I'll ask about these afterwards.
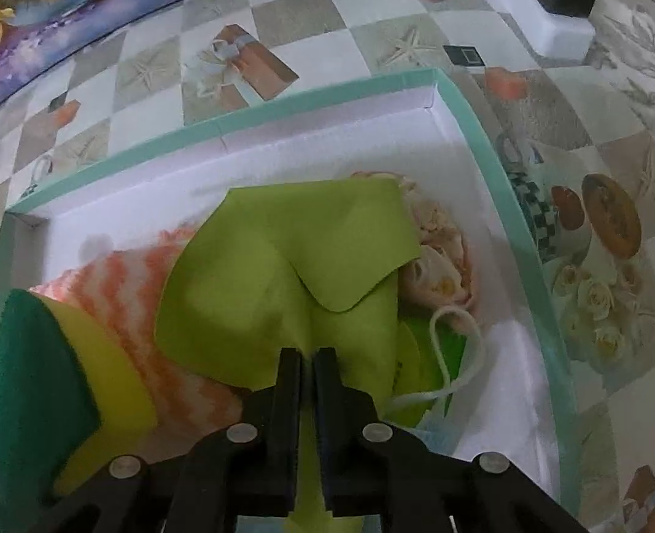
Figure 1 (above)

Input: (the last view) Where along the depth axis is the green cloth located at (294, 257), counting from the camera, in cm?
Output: ~13.1 centimeters
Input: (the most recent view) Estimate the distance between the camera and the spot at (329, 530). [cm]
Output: ~10.0 centimeters
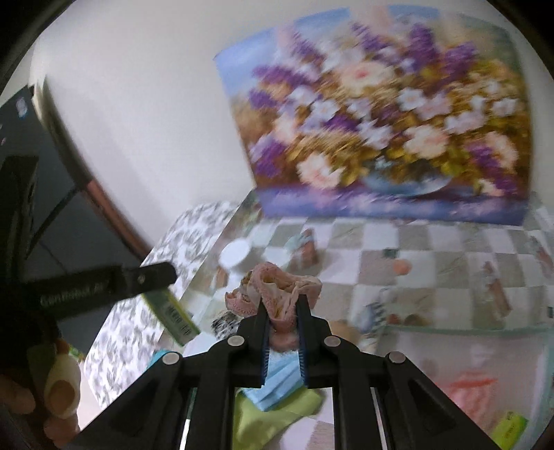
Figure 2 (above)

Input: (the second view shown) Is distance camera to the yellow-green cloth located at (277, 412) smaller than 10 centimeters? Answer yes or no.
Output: no
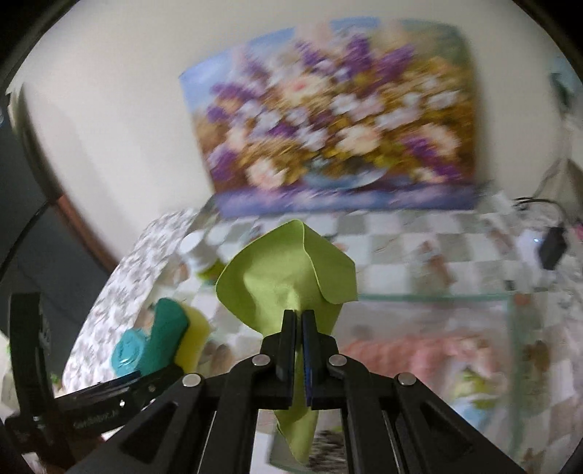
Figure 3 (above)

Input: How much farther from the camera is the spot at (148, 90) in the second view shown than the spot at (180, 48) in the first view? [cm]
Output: 18.4 centimeters
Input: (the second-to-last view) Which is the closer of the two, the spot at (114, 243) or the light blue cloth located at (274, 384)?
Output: the light blue cloth located at (274, 384)
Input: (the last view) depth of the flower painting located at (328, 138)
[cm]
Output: ~37.1 centimeters
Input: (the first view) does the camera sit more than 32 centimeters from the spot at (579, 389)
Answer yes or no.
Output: no
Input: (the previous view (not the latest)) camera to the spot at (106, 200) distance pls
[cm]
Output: ~104.1 centimeters
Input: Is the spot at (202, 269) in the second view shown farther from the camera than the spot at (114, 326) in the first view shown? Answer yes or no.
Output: yes
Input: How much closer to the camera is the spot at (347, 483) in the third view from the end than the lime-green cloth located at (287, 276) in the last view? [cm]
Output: 6.0 centimeters
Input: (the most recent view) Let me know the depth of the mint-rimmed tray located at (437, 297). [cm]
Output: ~26.5 centimeters
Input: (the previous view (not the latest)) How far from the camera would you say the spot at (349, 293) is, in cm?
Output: ~29.1 centimeters
